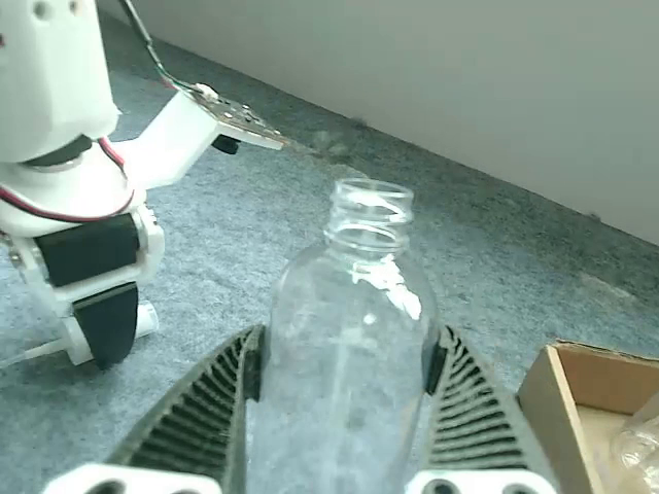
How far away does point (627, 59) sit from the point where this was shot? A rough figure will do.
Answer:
14 in
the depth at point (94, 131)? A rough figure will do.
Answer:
6 in
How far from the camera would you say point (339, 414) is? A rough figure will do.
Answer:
4 in
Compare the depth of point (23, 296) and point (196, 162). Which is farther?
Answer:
point (196, 162)
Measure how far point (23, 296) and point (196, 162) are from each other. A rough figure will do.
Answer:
7 in
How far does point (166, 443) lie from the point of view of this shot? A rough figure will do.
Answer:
3 in
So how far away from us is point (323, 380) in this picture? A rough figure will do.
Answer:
4 in
